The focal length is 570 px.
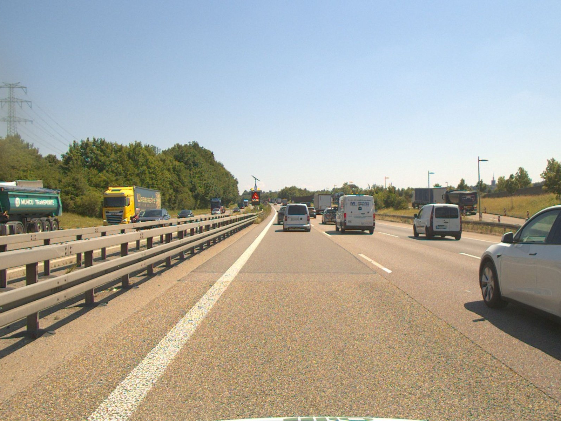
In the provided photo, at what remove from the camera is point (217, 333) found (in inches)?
277

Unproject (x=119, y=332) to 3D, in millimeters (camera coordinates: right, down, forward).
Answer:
(-1976, 1430, 7013)

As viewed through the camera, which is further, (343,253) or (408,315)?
(343,253)

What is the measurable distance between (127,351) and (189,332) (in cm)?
102

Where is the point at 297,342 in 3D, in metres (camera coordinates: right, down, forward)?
(0.20, 1.46, 6.54)

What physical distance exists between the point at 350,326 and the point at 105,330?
3.14 meters

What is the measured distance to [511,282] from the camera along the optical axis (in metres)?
8.24

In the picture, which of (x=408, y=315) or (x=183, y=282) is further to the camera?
(x=183, y=282)

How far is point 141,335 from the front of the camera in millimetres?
6891

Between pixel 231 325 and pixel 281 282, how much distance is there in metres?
4.41

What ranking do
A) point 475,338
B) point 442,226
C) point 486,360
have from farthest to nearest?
point 442,226 → point 475,338 → point 486,360

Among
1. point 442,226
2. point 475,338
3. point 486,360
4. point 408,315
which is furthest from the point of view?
point 442,226

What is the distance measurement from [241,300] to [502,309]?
13.7ft

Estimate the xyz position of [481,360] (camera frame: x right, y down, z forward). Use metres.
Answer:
(2.08, 1.48, 5.82)

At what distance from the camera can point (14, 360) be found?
229 inches

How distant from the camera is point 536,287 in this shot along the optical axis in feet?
24.4

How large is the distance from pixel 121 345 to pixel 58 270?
30.1 ft

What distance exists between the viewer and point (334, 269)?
46.7 feet

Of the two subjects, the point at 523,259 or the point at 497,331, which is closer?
the point at 497,331

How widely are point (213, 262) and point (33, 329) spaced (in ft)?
30.6

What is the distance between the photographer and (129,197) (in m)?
57.9

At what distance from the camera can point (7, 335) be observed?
6.90 m

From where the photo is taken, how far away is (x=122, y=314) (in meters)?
8.30
